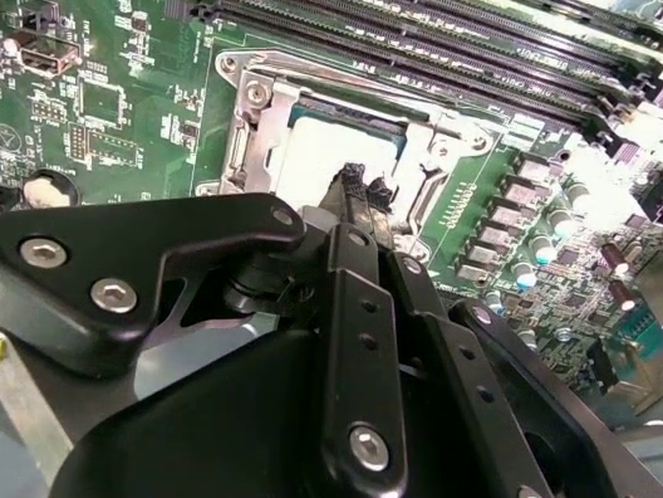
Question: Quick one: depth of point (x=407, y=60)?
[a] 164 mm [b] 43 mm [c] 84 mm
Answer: [a]

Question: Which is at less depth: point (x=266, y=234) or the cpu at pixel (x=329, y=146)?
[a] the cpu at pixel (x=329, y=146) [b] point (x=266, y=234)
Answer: [b]

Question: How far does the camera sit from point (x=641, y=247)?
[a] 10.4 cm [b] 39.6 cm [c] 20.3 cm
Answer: [c]

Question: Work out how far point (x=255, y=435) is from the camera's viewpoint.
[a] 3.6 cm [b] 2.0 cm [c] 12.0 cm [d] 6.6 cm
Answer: [d]

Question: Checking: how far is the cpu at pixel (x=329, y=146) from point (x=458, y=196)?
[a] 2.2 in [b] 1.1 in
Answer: [a]

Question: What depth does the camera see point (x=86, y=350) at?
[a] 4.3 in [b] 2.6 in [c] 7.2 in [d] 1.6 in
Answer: [b]

